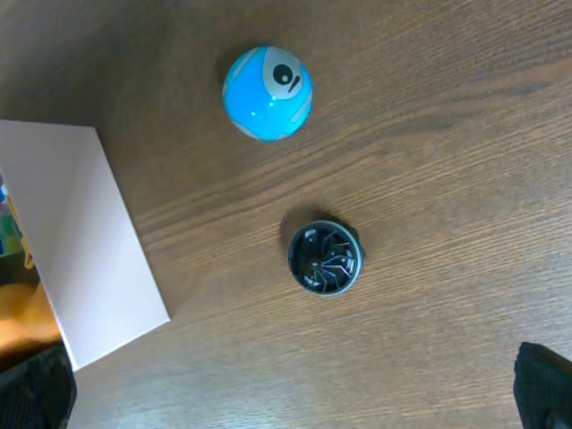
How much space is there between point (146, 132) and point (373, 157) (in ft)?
0.65

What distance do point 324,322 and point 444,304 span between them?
0.09 meters

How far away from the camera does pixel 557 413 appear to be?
0.08m

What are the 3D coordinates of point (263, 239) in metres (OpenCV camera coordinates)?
(-0.018, 0.019, 0.342)

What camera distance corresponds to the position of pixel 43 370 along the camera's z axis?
86 mm

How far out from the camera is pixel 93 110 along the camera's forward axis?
0.39 m

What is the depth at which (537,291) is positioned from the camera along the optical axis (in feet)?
0.89

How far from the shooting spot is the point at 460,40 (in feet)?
0.89

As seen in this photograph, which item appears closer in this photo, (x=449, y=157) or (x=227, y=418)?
(x=449, y=157)

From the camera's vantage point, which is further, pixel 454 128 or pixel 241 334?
pixel 241 334

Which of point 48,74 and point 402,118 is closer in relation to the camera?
point 402,118

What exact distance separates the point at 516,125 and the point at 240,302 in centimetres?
23.7

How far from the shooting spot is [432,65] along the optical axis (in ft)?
0.92

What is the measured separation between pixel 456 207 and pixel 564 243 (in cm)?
6.6

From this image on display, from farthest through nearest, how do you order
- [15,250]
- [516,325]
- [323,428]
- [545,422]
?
[15,250] > [323,428] > [516,325] > [545,422]

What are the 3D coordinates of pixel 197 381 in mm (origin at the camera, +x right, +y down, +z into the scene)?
(-78, 147, 384)

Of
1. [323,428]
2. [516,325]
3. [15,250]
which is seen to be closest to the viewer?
[516,325]

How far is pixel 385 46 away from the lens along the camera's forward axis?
0.950ft

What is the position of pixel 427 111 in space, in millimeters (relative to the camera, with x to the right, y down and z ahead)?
(93, -67, 284)

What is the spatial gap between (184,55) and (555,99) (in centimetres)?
26.7

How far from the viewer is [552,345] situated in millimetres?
272

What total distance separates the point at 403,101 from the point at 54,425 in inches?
10.43

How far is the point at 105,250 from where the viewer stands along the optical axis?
0.35m
